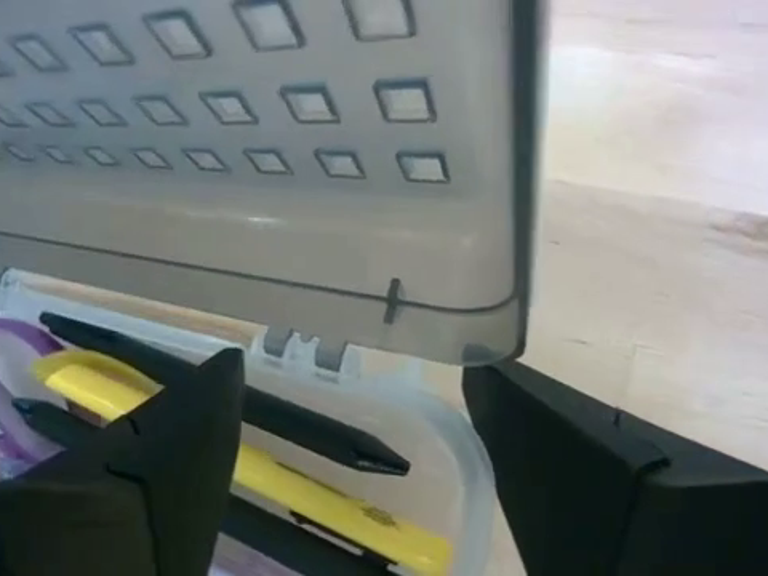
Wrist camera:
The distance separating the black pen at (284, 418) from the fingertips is 61 millimeters.
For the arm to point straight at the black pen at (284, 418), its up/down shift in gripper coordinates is 39 millimeters down.
